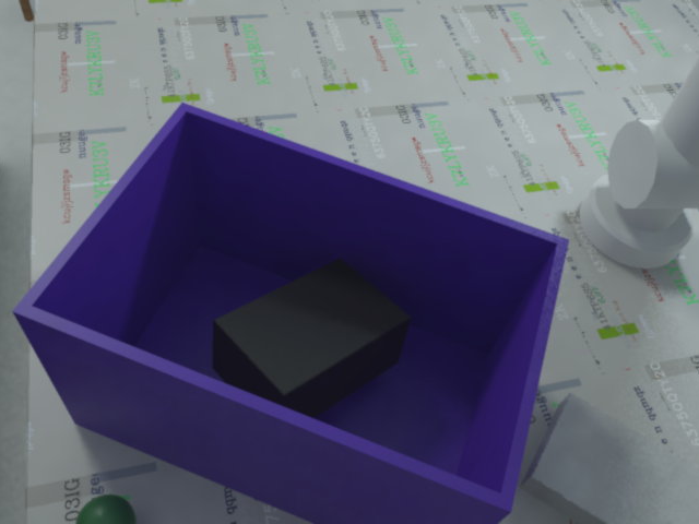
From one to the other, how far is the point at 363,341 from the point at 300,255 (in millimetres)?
128

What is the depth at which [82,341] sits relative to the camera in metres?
0.383

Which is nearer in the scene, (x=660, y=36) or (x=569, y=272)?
(x=569, y=272)

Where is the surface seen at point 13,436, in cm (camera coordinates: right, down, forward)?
(-66.0, 34.2, 132.3)

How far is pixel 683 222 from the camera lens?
2.235 feet

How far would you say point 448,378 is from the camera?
0.582 meters

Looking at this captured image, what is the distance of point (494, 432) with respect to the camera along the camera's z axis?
1.444 feet

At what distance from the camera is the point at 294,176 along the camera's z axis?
1.672 feet

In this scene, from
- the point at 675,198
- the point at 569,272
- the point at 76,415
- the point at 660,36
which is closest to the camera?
the point at 76,415

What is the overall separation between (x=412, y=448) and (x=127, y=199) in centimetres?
29.2

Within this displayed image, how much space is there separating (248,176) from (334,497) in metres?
0.249

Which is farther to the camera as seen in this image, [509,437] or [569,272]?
[569,272]

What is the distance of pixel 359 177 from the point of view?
0.485 metres

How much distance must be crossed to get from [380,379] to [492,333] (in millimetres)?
103

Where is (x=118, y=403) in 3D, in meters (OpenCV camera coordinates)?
(-0.154, 0.094, 0.447)

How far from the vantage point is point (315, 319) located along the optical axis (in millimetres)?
498

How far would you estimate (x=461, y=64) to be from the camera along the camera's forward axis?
84.3cm
